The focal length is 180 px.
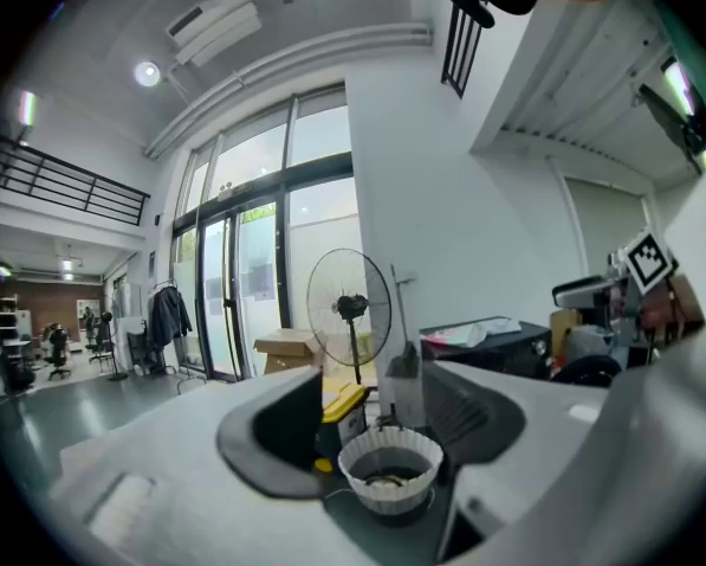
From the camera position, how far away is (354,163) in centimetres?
152.3

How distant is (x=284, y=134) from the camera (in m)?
2.15

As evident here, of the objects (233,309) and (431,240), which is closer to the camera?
(431,240)

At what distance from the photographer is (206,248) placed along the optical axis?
2.34 metres

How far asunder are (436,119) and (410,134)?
0.40m

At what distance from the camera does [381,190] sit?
4.807 feet

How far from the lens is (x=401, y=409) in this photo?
1194 millimetres

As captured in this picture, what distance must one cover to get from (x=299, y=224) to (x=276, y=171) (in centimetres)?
85.6

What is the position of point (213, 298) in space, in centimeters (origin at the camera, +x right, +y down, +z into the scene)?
(-203.6, 24.0, 226.4)

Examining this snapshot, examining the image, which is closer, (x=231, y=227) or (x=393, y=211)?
(x=393, y=211)

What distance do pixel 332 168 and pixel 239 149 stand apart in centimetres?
204.2

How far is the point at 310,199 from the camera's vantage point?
6.591 ft

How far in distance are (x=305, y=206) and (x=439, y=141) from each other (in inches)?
64.10

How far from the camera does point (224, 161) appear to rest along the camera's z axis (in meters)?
2.43

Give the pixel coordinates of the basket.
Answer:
[390,467]

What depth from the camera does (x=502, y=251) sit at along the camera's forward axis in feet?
4.05

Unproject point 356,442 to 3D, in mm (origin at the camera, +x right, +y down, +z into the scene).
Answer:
(5, 824, 748)
